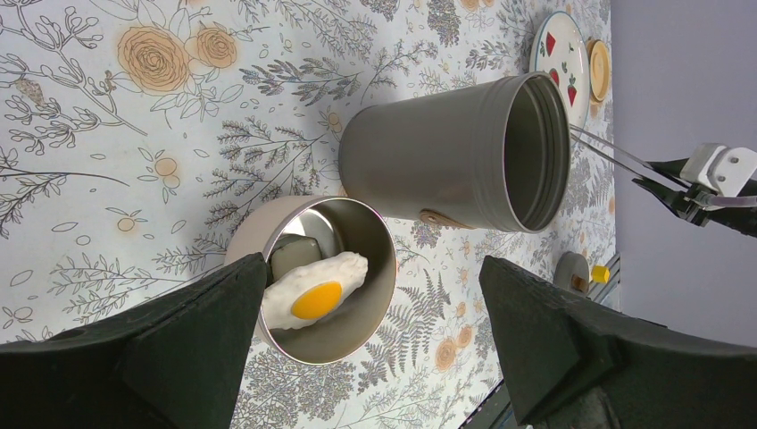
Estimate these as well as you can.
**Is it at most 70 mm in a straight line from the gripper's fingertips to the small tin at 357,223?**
no

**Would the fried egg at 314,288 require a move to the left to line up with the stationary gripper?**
no

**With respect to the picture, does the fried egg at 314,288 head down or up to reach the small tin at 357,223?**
up

